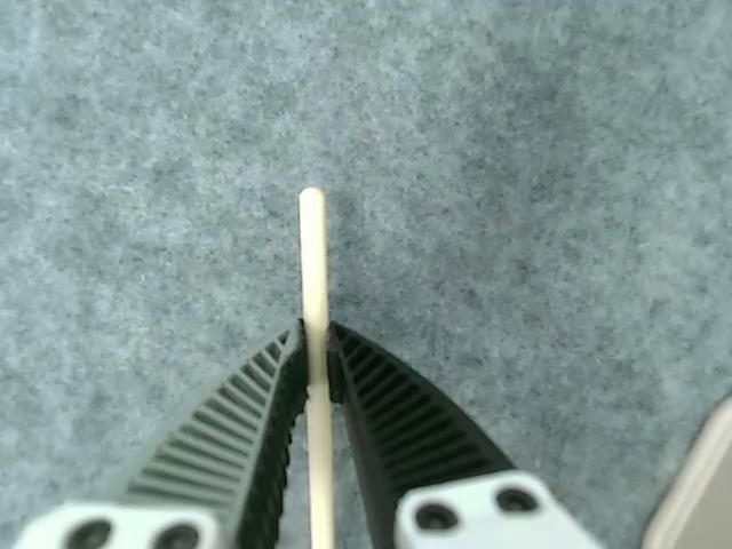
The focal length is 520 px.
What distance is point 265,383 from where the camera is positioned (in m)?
0.104

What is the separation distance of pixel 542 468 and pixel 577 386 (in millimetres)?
27

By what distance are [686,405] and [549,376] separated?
48mm

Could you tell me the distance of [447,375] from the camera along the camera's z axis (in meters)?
0.147

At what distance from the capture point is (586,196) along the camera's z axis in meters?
0.148

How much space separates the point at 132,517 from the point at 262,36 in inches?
4.41

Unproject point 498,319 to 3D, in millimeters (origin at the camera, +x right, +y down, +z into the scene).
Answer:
(38, 12, 148)

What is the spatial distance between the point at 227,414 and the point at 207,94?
81 mm

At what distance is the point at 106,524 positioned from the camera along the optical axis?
0.228ft

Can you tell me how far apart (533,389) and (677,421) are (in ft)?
0.164

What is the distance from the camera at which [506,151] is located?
144 mm

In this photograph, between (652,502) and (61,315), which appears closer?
(61,315)

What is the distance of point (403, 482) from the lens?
0.264ft

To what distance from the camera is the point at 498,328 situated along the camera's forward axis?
14.8cm

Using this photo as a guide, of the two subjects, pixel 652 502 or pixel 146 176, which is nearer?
pixel 146 176

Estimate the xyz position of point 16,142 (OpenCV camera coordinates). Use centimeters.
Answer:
(-8.5, -3.3, 12.7)

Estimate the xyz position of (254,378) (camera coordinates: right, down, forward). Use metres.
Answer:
(-0.022, 0.020, 0.106)

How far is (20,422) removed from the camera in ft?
0.439

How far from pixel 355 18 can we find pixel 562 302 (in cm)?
9.7

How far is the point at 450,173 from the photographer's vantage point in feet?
0.466
